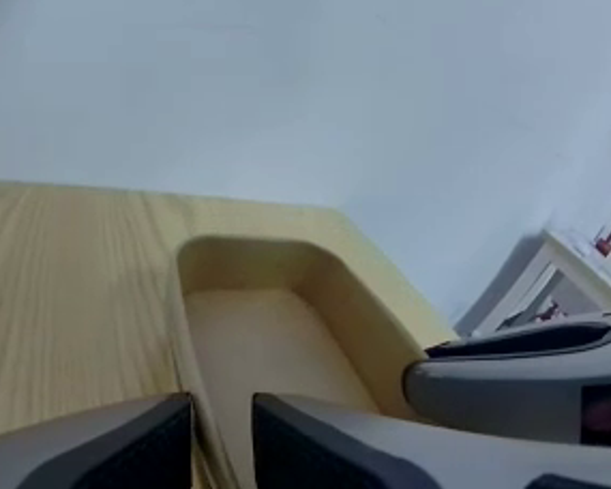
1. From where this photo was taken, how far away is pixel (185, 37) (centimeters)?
23.3 cm.
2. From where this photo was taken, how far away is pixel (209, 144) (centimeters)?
30.9 cm.
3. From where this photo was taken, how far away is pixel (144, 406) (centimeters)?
8.7 cm.
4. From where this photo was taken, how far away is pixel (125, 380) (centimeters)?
15.2 cm.
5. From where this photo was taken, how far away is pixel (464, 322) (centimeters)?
121.7 cm.
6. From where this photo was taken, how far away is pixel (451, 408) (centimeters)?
14.3 cm.
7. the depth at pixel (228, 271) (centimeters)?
18.0 cm.
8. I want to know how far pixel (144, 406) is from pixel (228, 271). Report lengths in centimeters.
9.9 cm.
